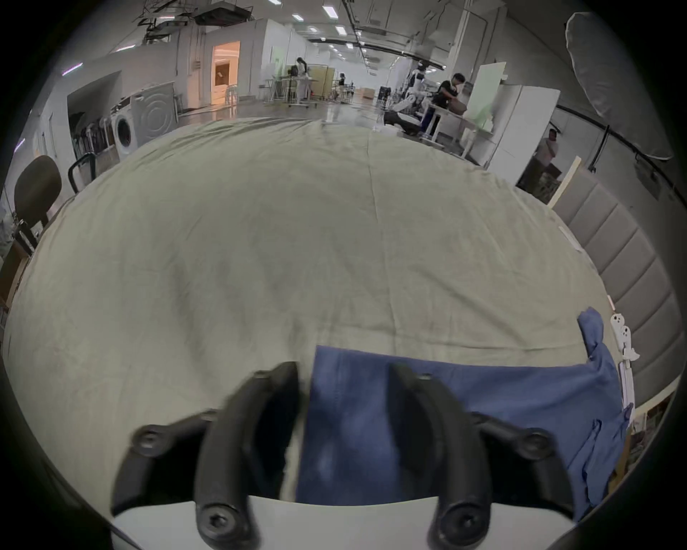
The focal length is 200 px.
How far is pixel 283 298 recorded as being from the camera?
147 millimetres

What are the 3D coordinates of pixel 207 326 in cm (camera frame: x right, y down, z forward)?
(-9.7, 3.6, 12.1)

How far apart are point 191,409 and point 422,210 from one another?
1.077ft

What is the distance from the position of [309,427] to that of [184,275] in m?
0.153

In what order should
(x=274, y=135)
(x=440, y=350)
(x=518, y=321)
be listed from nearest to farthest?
(x=440, y=350)
(x=518, y=321)
(x=274, y=135)

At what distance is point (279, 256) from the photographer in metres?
0.172

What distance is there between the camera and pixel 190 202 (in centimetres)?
20.4

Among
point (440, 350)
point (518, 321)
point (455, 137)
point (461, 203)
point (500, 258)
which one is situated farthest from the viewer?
point (455, 137)

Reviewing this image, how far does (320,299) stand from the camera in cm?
15.3

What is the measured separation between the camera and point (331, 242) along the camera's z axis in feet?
0.633

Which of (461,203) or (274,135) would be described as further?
(274,135)

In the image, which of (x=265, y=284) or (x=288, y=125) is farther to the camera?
(x=288, y=125)

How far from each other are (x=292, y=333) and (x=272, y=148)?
1.240 feet

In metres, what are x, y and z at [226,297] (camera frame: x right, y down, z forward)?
(-0.089, 0.016, 0.138)

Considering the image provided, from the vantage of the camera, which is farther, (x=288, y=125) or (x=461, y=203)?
(x=288, y=125)

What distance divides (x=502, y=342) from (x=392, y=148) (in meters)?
0.508

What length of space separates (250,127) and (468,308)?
0.678 m

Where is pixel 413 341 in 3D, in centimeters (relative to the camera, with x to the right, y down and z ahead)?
(5.2, 4.9, 14.2)

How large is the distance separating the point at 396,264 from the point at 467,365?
11.1 centimetres

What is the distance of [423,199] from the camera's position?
292 mm

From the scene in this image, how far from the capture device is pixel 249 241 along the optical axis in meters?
0.177

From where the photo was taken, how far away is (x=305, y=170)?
28.7 cm

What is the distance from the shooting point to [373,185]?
29.0cm
